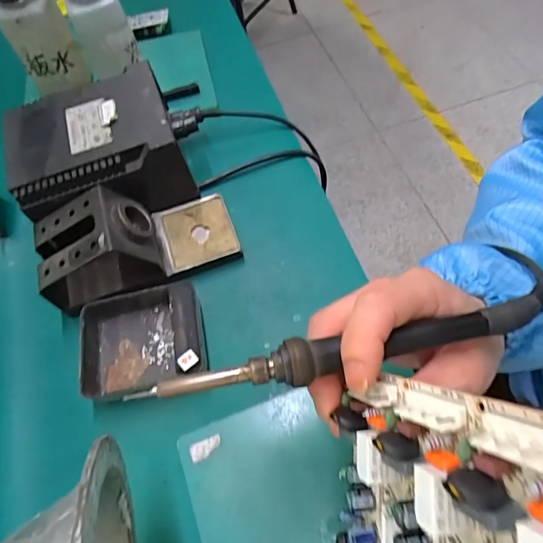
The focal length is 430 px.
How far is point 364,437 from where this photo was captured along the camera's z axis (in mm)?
183

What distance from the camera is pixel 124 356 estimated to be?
35.5cm

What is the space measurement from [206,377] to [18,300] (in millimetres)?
272

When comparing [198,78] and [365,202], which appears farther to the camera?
[365,202]

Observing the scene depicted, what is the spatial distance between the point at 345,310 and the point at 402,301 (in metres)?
0.034

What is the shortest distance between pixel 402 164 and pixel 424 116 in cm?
22.1

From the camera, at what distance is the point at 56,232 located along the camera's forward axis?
35.2cm

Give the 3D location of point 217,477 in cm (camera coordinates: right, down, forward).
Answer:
(-3.8, 14.4, 30.2)

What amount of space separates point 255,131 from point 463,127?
1143 mm

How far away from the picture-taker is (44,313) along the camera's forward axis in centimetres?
37.8

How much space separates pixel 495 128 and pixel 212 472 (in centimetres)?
138.3

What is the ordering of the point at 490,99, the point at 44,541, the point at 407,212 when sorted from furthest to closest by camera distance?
the point at 490,99 → the point at 407,212 → the point at 44,541

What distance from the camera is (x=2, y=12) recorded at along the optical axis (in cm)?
40.7

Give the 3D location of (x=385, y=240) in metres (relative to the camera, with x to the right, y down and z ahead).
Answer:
(0.325, -0.089, 1.215)

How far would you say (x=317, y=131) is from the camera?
1420 millimetres

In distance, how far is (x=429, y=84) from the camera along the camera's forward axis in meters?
1.461

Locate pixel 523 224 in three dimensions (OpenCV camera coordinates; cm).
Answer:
(17.7, -3.3, 29.6)

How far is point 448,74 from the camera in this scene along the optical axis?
1.455 meters

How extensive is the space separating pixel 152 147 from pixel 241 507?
27.6cm

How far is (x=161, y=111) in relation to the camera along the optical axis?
0.360m

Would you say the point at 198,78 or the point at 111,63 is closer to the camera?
the point at 111,63

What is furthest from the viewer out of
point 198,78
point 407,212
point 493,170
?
point 407,212

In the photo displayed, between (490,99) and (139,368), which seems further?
(490,99)
